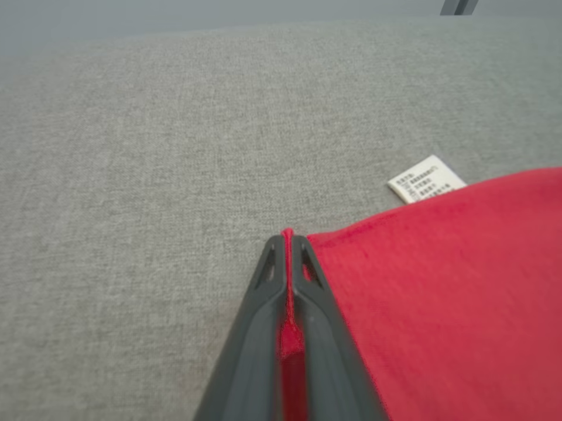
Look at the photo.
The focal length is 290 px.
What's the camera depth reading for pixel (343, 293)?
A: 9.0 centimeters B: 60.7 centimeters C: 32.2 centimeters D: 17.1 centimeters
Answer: A
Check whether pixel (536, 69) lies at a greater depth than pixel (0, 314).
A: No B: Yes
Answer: B
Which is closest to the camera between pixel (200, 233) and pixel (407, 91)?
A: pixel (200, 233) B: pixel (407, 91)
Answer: A
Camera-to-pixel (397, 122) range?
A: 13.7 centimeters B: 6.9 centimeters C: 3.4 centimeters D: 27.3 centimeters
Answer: A
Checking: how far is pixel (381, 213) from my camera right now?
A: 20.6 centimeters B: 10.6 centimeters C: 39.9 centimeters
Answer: B
